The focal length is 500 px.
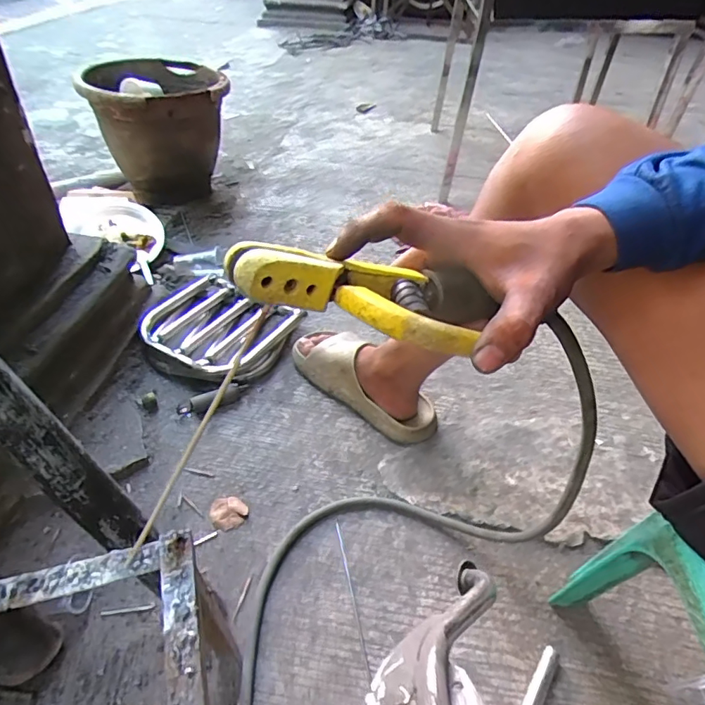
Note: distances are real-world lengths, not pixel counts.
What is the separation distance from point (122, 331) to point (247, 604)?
1.758 feet

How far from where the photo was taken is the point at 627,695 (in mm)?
578

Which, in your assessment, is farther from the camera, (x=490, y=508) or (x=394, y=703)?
(x=490, y=508)

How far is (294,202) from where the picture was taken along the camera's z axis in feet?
4.581

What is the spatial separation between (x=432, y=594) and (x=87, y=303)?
0.690m

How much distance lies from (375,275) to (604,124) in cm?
24.3

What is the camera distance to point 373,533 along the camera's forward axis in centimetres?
70.4

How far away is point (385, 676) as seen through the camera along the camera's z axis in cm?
30.4

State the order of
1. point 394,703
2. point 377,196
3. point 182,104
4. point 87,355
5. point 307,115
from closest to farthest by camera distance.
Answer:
point 394,703 → point 87,355 → point 182,104 → point 377,196 → point 307,115

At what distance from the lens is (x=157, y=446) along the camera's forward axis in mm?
783

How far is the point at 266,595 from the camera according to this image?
63.3 cm

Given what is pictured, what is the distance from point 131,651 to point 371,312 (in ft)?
1.799

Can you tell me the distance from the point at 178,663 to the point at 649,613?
60.6cm

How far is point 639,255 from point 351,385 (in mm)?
547

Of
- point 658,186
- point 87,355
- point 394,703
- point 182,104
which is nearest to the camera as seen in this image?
point 394,703

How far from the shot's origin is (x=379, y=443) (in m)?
0.814

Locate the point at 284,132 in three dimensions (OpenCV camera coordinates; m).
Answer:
(-0.244, -0.790, 1.799)

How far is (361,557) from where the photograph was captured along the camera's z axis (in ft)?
2.228

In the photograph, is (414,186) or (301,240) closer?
(301,240)

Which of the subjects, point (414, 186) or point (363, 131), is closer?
point (414, 186)

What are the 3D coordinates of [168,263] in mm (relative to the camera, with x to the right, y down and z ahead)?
(-414, -200, 1125)

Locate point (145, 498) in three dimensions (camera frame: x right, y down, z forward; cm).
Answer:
(-29.8, 21.0, 72.1)

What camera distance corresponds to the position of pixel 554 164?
419 mm
